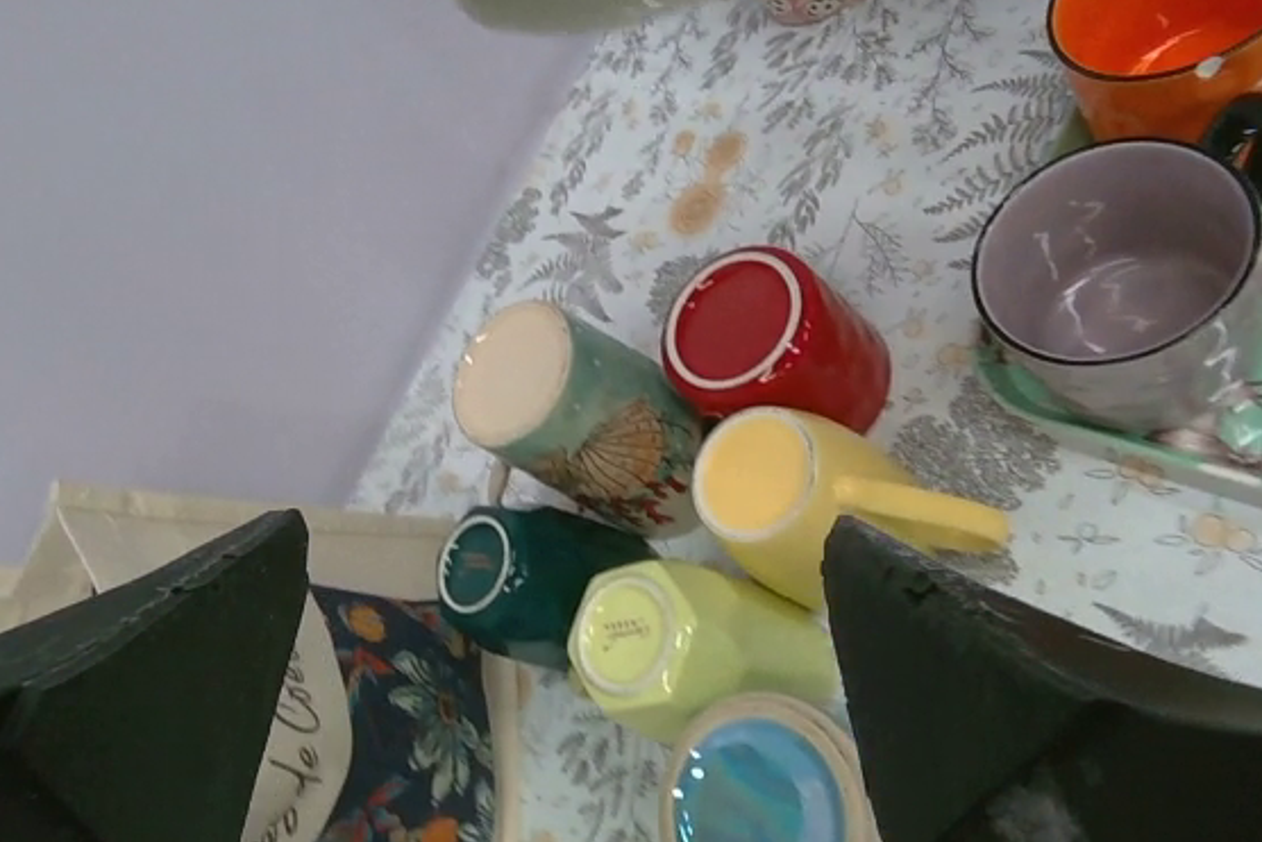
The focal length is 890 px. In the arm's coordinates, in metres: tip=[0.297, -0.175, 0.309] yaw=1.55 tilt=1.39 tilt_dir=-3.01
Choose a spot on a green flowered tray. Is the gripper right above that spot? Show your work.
Green flowered tray: at (1235, 455)
Spot straight below the gripper: (1024, 735)
Offset right in the picture ≈ 0.098 m
Offset up in the picture ≈ 0.094 m
Picture right, in the arm's axes = (cos(yaw), sin(yaw)) = (cos(1.55), sin(1.55)) = (0.021, 1.000)
Picture up, in the arm's axes = (-sin(yaw), cos(yaw)) = (-1.000, 0.021)
Move = offset right × picture right + offset up × picture up = 0.098 × (0.021, 1.000) + 0.094 × (-1.000, 0.021) = (-0.092, 0.100) m
Goal = tip + move = (0.297, -0.175) + (-0.092, 0.100) = (0.205, -0.075) m
Distance to move = √((-0.092)² + 0.100²) = 0.136 m
Lined up (within 0.02 m)? 0.136 ≥ 0.02, so no
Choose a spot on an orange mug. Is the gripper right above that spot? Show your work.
Orange mug: at (1170, 19)
Spot straight below the gripper: (1024, 735)
Offset right in the picture ≈ 0.129 m
Offset up in the picture ≈ 0.279 m
Picture right, in the arm's axes = (cos(yaw), sin(yaw)) = (cos(1.55), sin(1.55)) = (0.021, 1.000)
Picture up, in the arm's axes = (-sin(yaw), cos(yaw)) = (-1.000, 0.021)
Move = offset right × picture right + offset up × picture up = 0.129 × (0.021, 1.000) + 0.279 × (-1.000, 0.021) = (-0.276, 0.135) m
Goal = tip + move = (0.297, -0.175) + (-0.276, 0.135) = (0.021, -0.040) m
Distance to move = √((-0.276)² + 0.135²) = 0.307 m
Lined up (within 0.02 m)? 0.307 ≥ 0.02, so no
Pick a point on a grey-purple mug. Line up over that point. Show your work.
Grey-purple mug: at (1120, 284)
Spot straight below the gripper: (1024, 735)
Offset right in the picture ≈ 0.080 m
Offset up in the picture ≈ 0.176 m
Picture right, in the arm's axes = (cos(yaw), sin(yaw)) = (cos(1.55), sin(1.55)) = (0.021, 1.000)
Picture up, in the arm's axes = (-sin(yaw), cos(yaw)) = (-1.000, 0.021)
Move = offset right × picture right + offset up × picture up = 0.080 × (0.021, 1.000) + 0.176 × (-1.000, 0.021) = (-0.174, 0.084) m
Goal = tip + move = (0.297, -0.175) + (-0.174, 0.084) = (0.123, -0.091) m
Distance to move = √((-0.174)² + 0.084²) = 0.193 m
Already lined up (within 0.02 m)? 0.193 ≥ 0.02, so no
